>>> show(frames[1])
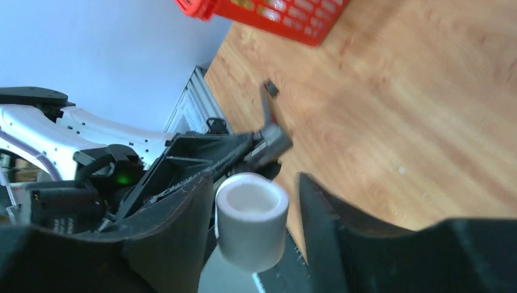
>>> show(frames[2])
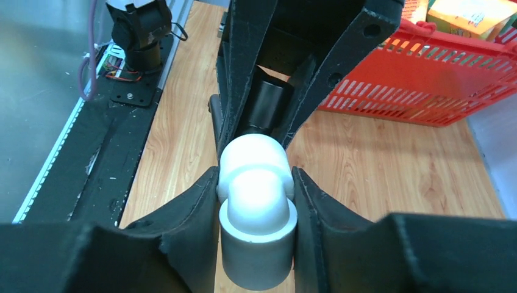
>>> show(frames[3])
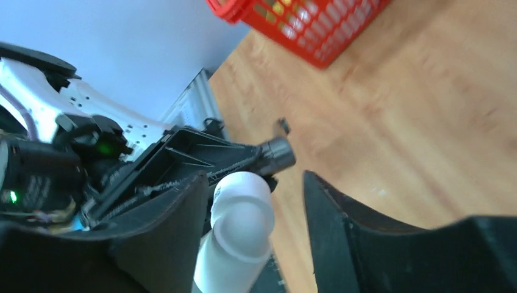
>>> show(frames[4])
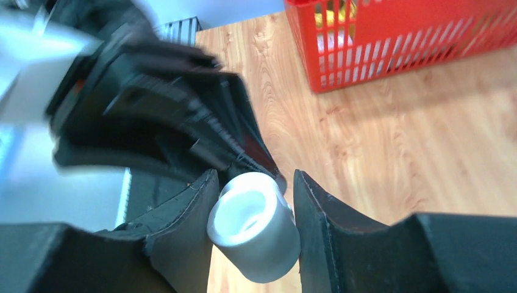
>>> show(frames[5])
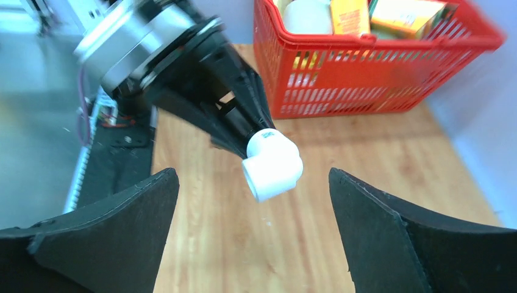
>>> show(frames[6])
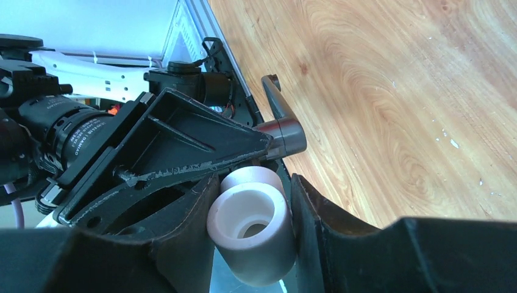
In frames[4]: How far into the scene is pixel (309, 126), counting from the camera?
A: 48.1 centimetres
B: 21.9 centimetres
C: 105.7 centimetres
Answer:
A
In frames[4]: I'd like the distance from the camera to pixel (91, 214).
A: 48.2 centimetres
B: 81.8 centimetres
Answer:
A
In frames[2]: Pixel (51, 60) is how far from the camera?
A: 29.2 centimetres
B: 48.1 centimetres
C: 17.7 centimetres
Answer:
B
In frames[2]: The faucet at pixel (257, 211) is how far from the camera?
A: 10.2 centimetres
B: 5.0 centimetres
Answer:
A
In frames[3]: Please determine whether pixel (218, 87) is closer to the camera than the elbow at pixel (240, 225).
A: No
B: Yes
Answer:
A
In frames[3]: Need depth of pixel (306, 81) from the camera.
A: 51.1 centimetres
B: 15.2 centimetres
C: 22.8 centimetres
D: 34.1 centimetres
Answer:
A
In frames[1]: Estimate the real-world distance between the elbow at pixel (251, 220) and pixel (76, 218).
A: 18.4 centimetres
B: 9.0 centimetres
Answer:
A
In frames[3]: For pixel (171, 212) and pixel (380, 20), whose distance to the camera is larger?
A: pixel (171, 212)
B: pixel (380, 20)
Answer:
B
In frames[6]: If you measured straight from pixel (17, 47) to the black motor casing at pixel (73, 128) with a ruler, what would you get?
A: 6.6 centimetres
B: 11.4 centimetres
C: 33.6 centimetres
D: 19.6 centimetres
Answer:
C
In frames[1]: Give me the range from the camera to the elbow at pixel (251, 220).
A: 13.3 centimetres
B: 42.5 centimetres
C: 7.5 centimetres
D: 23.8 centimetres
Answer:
A
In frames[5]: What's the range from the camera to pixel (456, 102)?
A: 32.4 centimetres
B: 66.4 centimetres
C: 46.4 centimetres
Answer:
B
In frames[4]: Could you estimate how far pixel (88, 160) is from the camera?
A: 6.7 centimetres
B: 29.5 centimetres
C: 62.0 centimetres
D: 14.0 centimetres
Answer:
D
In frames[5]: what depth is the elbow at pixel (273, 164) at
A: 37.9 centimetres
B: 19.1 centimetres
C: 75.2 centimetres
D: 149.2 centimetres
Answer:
B
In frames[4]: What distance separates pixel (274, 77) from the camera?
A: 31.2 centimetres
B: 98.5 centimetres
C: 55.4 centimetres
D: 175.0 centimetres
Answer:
C
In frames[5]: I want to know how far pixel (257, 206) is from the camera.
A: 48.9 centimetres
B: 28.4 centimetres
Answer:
A
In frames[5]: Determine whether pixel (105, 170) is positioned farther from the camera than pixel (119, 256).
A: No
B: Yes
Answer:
B
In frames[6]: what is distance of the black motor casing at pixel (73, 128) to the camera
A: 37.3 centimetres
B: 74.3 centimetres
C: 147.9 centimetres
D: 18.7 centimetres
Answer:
D
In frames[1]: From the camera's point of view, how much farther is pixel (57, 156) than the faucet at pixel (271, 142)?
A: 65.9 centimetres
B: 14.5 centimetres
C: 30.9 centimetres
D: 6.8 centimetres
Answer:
B
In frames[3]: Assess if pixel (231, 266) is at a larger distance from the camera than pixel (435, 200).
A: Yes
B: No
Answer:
B
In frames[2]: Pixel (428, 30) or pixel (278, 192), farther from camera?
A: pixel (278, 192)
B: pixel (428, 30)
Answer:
B
